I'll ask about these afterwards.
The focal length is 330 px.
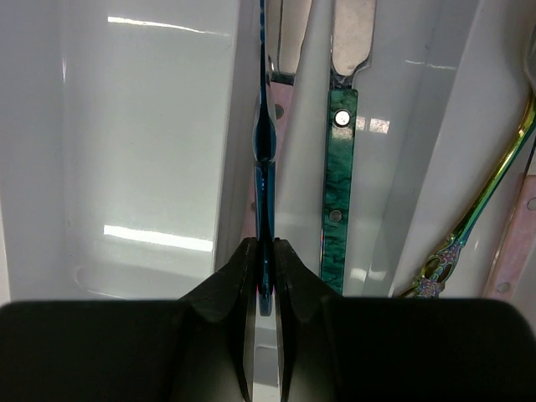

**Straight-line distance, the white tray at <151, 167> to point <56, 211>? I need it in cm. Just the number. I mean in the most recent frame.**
5.8

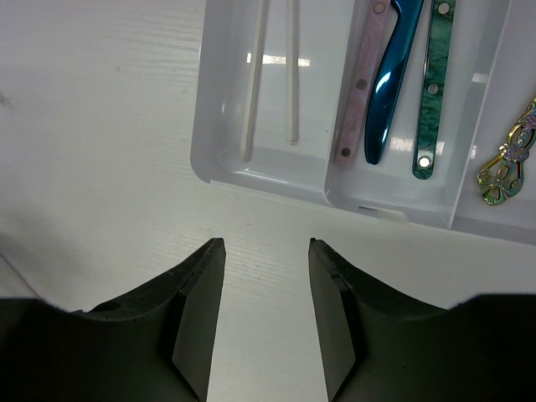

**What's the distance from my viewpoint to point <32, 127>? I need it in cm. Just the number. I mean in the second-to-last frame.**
14.7

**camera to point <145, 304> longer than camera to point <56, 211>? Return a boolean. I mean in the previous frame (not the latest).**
False

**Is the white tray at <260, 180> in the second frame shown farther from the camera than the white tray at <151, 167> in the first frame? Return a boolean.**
True

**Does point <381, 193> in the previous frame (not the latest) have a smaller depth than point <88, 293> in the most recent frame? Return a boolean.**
True

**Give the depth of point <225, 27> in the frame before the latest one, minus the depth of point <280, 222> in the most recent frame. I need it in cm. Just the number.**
-12.3

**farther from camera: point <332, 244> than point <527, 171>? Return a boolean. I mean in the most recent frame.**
True

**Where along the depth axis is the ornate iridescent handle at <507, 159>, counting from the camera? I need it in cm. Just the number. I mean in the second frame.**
20.4

